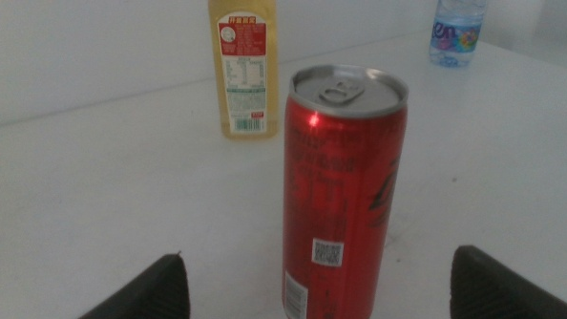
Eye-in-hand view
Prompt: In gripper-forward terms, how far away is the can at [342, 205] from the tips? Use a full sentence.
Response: Along the tool axis, the can at [342, 205] sits beyond the tool tip by 0.078m.

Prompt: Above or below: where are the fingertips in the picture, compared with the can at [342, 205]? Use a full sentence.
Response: In the picture, the fingertips are below the can at [342, 205].

